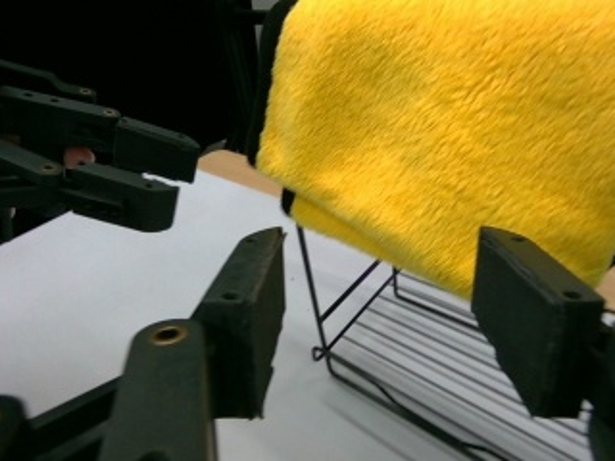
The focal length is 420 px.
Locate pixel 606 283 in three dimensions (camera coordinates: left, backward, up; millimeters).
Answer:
(-296, -387, -52)

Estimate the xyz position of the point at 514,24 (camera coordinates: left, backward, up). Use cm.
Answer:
(-5.7, -11.0, 5.7)

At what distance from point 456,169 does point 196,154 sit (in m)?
0.145

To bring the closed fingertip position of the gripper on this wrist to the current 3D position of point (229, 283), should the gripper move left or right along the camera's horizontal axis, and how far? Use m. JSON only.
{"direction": "left", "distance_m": 0.033}

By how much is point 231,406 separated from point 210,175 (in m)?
0.630

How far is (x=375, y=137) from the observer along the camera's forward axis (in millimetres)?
147

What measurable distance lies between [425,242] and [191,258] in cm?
41.5

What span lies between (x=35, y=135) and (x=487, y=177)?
0.211 m

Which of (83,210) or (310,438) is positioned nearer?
(83,210)

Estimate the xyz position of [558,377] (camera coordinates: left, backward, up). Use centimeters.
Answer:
(-4.2, -6.7, -2.5)

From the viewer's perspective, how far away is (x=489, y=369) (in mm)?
324

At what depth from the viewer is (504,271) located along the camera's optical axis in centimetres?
8.1

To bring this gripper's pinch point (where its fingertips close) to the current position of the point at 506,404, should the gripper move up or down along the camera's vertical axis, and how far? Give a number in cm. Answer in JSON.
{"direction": "down", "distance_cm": 12.2}

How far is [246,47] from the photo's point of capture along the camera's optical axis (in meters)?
1.561

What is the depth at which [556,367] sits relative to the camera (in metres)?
0.066

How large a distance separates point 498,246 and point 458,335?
0.300m

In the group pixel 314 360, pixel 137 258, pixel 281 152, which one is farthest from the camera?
pixel 137 258

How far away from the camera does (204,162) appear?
73.4 centimetres

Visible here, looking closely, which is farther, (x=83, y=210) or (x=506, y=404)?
(x=506, y=404)

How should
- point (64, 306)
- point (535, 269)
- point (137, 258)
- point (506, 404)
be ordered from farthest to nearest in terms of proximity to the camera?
1. point (137, 258)
2. point (64, 306)
3. point (506, 404)
4. point (535, 269)

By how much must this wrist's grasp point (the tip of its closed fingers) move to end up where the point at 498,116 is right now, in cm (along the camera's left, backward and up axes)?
(-3.6, -0.4, 4.1)

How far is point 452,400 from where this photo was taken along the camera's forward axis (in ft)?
1.014

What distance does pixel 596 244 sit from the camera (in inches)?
4.21

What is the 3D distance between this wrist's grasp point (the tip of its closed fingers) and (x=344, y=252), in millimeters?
360

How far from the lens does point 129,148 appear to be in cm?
22.0

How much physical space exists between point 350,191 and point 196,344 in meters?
0.100
